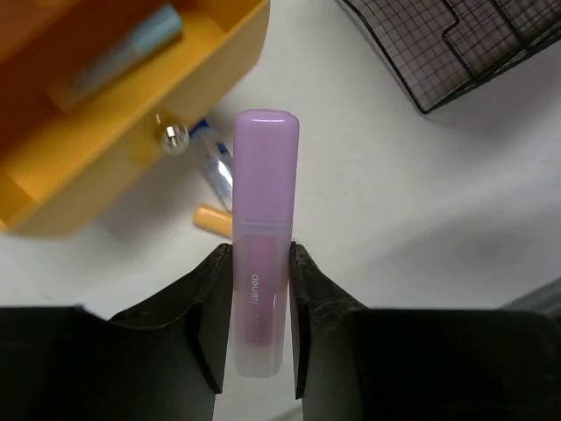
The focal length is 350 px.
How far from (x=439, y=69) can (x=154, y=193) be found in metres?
0.382

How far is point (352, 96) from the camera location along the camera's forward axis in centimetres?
41.6

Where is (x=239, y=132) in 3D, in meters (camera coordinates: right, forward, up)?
(-0.012, 0.121, 0.029)

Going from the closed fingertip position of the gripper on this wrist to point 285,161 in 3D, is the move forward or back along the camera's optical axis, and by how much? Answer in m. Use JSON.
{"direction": "back", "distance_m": 0.025}

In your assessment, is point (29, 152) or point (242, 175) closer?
point (242, 175)

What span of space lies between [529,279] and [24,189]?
543 millimetres

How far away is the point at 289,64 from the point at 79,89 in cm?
23.8

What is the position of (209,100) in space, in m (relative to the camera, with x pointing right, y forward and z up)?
(-0.051, 0.270, 0.089)

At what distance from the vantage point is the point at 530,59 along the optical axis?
462 millimetres

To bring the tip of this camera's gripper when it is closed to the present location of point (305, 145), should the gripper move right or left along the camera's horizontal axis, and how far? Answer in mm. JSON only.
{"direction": "right", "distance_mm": 42}

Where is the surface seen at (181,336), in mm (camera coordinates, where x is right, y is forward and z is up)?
(-18, 67, -24)

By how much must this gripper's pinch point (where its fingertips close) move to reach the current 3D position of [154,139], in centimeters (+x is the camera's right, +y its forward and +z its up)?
(-7.9, 9.4, 6.9)

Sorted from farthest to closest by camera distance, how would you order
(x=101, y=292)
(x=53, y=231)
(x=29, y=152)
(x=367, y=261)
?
(x=367, y=261) > (x=101, y=292) > (x=29, y=152) > (x=53, y=231)

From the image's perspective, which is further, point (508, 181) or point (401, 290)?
point (508, 181)

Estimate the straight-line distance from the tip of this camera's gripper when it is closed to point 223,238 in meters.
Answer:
0.231

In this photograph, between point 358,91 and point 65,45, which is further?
point 358,91

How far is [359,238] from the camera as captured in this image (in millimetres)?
397

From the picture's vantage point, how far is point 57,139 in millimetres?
262

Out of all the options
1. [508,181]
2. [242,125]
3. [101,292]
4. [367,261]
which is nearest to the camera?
[242,125]

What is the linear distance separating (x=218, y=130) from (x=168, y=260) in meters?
0.153

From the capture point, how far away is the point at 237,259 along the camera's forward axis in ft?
0.449

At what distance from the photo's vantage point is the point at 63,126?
26.3 centimetres

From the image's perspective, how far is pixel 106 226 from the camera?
1.171ft

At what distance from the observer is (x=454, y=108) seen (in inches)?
17.14

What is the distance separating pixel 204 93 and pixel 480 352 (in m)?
0.253

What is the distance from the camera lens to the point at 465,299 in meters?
0.409

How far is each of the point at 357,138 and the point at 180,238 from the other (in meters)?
0.235
